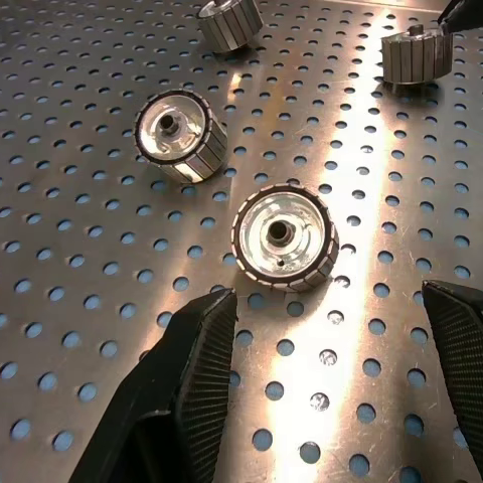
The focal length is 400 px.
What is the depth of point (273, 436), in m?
0.12
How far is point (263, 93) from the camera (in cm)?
20.9
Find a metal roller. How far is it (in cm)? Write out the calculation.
Position in the image: (418, 54)
Endpoints: (382, 54), (451, 54)
Apparent span = 451 − 382 = 69 px
True span ≈ 3.4 cm
Depth = focal length × true span / apparent span = 400 × 3.4 / 69 = 19.7 cm
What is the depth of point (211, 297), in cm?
10.8
